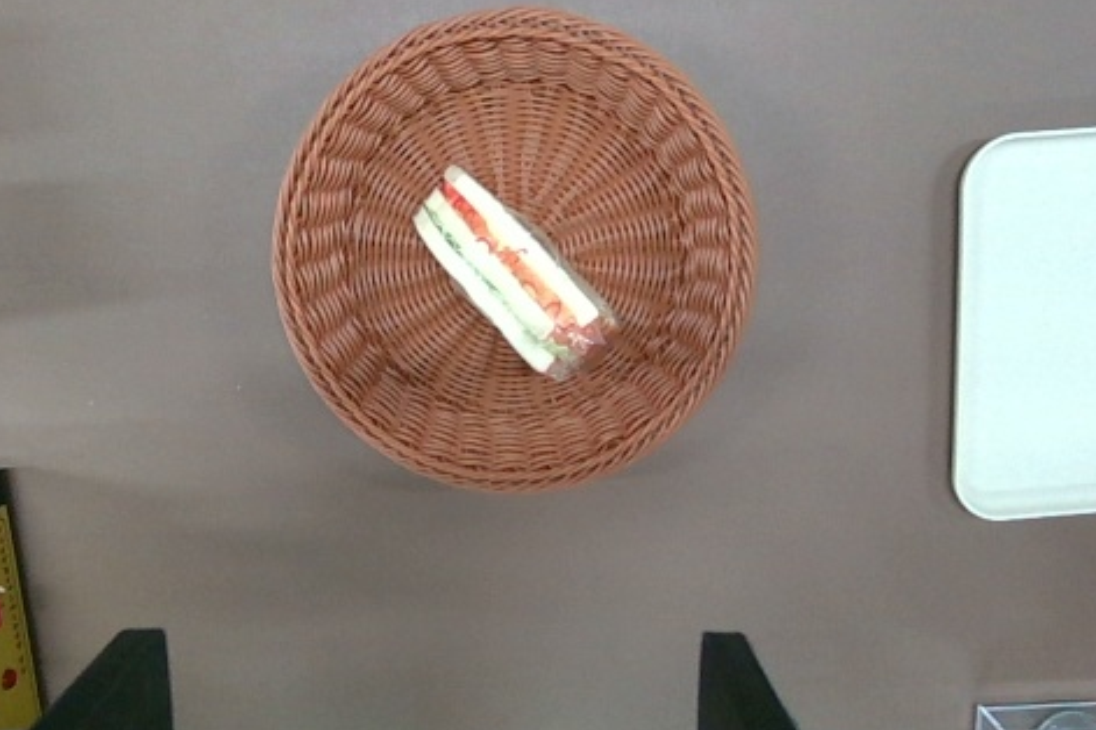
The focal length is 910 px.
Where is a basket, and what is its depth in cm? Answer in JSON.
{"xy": [364, 345], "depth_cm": 59.8}
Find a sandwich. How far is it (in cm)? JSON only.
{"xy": [515, 270], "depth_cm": 50.7}
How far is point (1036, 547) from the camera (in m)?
0.64
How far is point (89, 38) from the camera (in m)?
0.57
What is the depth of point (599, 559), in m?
0.65
